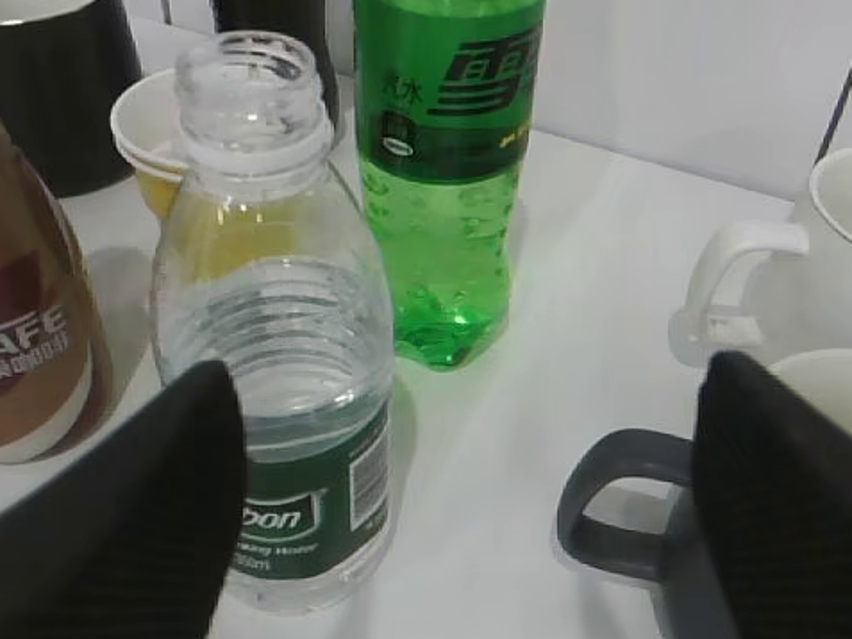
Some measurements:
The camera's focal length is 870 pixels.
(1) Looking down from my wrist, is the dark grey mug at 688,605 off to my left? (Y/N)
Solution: N
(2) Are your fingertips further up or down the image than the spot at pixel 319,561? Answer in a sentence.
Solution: In the image, the fingertips appear further up.
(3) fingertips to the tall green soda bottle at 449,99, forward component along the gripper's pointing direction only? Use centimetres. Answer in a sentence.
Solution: For the fingertips to be even with the tall green soda bottle at 449,99, the arm must advance 15.7 centimetres.
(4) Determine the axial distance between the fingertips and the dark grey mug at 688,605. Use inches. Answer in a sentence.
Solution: Ignoring sideways offset, the dark grey mug at 688,605 is ahead of the fingertips along the gripper's pointing direction by 3.0 inches.
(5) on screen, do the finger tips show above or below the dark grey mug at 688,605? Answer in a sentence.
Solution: The finger tips appear above the dark grey mug at 688,605 in the image.
